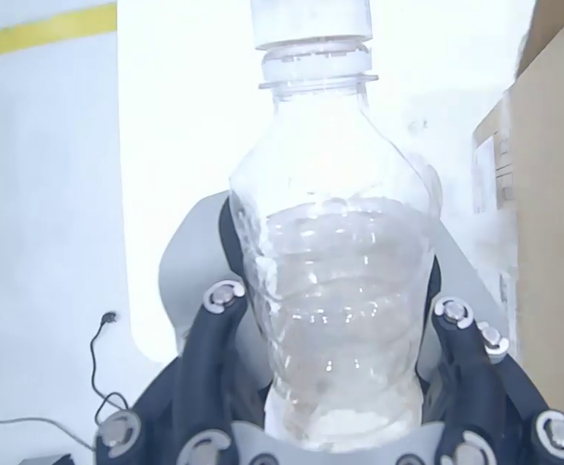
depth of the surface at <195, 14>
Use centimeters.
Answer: About 48.1 cm.
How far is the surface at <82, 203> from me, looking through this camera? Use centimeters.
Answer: About 134.4 cm.
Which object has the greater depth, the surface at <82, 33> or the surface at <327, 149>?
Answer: The surface at <82, 33>.
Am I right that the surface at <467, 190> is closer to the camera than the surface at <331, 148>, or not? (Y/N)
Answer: N.
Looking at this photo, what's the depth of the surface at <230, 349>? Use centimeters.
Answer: About 8.5 cm.
